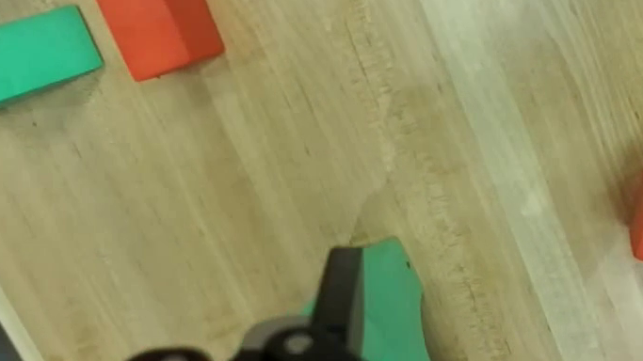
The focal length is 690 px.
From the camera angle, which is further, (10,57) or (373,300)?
(10,57)

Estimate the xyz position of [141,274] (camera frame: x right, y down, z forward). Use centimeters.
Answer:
(-11.3, 6.1, 46.3)

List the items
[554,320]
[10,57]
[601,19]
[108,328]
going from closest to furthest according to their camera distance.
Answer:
[601,19] → [554,320] → [10,57] → [108,328]

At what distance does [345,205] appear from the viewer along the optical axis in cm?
39.4

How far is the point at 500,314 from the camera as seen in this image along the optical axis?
0.38m

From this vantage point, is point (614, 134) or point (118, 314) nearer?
point (614, 134)

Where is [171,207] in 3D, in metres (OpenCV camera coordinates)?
(-0.089, 0.017, 0.438)

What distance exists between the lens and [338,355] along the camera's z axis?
4.35 inches

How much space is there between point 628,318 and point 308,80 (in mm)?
218

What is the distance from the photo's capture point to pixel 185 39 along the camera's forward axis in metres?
0.36

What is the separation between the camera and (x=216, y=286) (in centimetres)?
44.5

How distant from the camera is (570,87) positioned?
0.33m

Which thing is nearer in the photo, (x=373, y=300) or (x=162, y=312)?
(x=373, y=300)

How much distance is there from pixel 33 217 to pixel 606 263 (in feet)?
1.18

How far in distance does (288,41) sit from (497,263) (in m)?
0.17

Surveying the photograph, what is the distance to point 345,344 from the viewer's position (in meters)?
0.12

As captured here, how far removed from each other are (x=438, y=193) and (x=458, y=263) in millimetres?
44

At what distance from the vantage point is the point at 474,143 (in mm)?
356

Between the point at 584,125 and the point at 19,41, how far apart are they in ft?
0.99

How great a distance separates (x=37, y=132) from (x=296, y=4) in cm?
19.2

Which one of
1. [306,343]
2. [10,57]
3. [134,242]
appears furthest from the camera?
[134,242]

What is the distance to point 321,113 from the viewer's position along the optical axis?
0.38 metres

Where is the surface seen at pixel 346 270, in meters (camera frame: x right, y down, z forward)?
(0.005, 0.018, 0.142)
